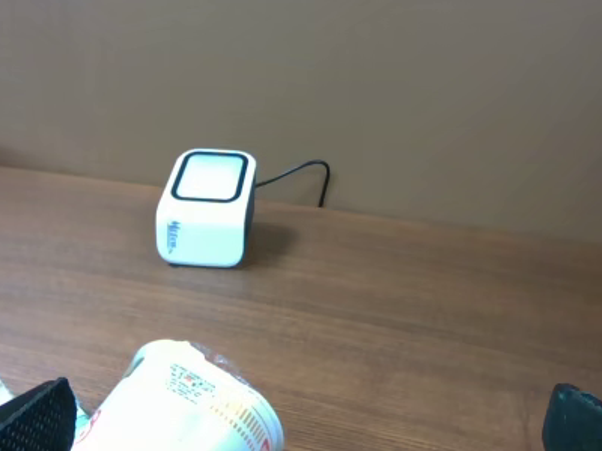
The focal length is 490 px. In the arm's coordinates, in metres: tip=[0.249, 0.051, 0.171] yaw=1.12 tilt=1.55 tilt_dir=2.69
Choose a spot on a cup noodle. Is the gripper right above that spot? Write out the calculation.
Cup noodle: at (187, 424)
Where the gripper would land: below the picture
Gap right in the picture ≈ -0.050 m
Gap up in the picture ≈ 0.089 m
Picture right, in the arm's axes = (cos(yaw), sin(yaw)) = (cos(1.12), sin(1.12)) = (0.436, 0.900)
Picture up, in the arm's axes = (-sin(yaw), cos(yaw)) = (-0.900, 0.436)
Move = gap right * picture right + gap up * picture up = -0.050 * (0.436, 0.900) + 0.089 * (-0.900, 0.436) = (-0.102, -0.006) m
Target = tip + move = (0.249, 0.051) + (-0.102, -0.006) = (0.147, 0.045) m
Length of the move = sqrt((-0.102)^2 + (-0.006)^2) = 0.102 m
Lined up (within 0.02 m)? 0.102 >= 0.02, so no
